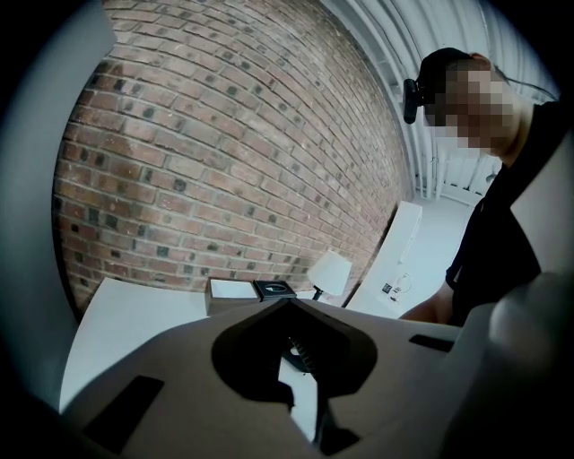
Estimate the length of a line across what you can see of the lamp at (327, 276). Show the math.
Actual size ≈ 20.8 cm
Opposite edges: (308, 270), (346, 283)
Size in the image = √((346 - 308)² + (283 - 270)²) = 40 px
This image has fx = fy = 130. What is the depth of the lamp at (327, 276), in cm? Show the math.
Distance from the camera = focal length × actual size / size in the image = 130 × 20.8 / 40 = 67.6 cm
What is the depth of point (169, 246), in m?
0.38
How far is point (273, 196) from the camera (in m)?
0.54
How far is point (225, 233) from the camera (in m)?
0.49
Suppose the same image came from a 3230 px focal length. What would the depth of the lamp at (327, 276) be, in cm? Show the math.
Distance from the camera = focal length × actual size / size in the image = 3230 × 20.8 / 40 = 1679.6 cm
